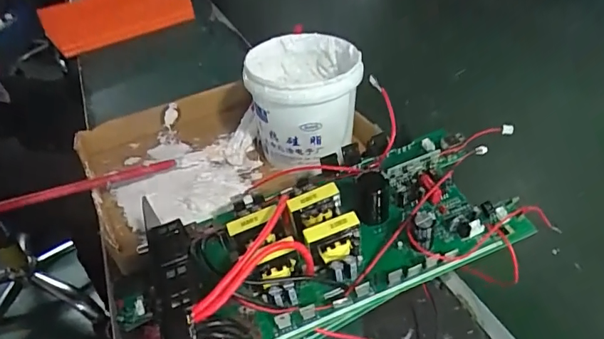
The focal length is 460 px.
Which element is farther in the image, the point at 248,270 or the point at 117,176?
the point at 117,176

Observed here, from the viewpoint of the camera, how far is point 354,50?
484 mm

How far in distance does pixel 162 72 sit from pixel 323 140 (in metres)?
0.477

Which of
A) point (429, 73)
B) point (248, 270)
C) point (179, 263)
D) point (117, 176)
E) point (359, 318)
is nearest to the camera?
point (248, 270)

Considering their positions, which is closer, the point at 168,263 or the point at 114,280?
the point at 168,263

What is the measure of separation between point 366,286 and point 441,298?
106 millimetres

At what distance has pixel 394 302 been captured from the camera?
38.4 centimetres

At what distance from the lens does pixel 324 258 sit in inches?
13.19

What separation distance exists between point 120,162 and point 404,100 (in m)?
0.406

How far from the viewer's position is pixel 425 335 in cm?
36.1

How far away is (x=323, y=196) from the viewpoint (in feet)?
1.153

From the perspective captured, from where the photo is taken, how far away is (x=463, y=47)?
2.089 ft

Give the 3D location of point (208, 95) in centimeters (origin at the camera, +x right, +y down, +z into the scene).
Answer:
(-12.3, -9.7, 60.3)

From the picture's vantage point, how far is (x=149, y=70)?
34.48 inches

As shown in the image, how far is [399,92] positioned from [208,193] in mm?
325

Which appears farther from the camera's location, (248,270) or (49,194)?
(49,194)

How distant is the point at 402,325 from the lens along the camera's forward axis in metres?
0.369

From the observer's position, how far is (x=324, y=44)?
0.526m

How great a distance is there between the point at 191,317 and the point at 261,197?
126mm

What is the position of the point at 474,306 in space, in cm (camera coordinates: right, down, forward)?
(14.4, 11.5, 38.4)

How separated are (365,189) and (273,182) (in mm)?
86

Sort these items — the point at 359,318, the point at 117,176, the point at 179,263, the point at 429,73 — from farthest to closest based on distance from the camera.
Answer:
the point at 429,73, the point at 117,176, the point at 359,318, the point at 179,263

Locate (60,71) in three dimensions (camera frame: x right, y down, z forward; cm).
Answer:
(-118.9, -48.3, 226.4)
